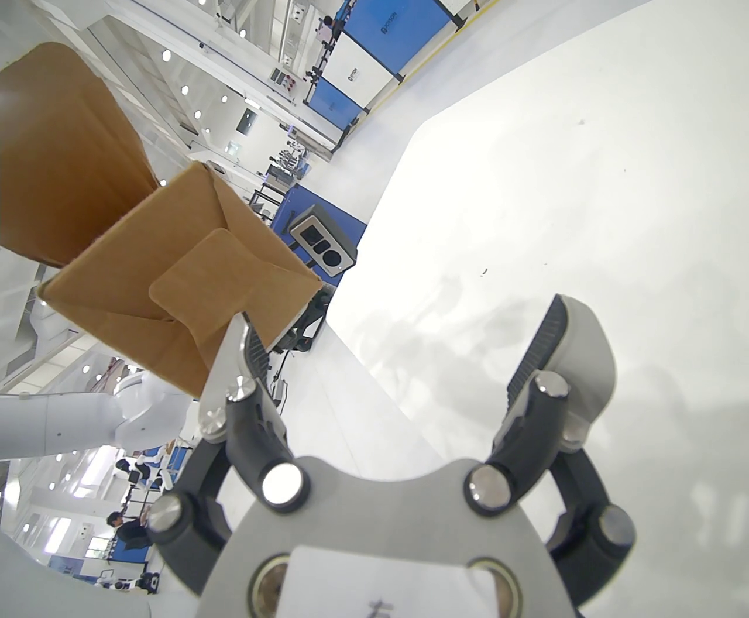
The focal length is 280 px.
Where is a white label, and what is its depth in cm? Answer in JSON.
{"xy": [323, 584], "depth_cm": 4.3}
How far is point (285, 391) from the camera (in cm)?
300.9
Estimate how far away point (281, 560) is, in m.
0.047
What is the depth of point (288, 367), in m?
3.219
